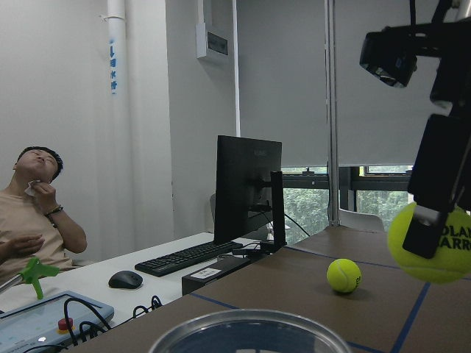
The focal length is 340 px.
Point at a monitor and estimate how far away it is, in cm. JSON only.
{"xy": [249, 180], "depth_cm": 112.1}
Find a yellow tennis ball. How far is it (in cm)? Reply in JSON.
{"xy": [450, 264], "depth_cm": 25.7}
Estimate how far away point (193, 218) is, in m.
2.52
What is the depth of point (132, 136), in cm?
248.8
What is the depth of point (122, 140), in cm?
244.6
